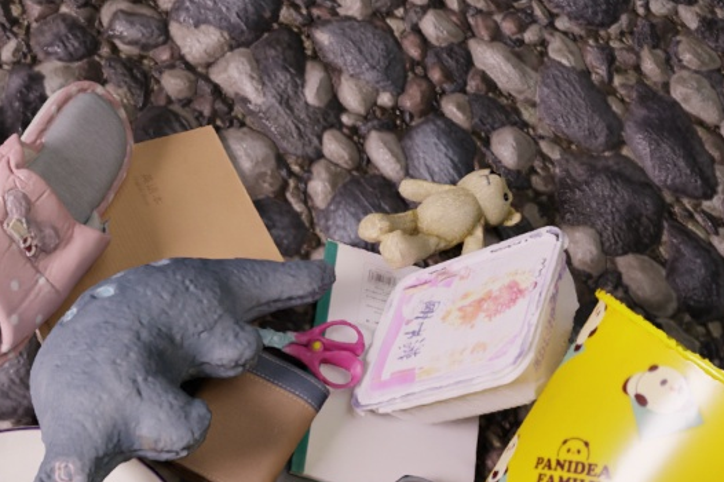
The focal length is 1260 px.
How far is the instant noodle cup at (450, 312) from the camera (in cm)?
93.9
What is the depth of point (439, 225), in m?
1.005
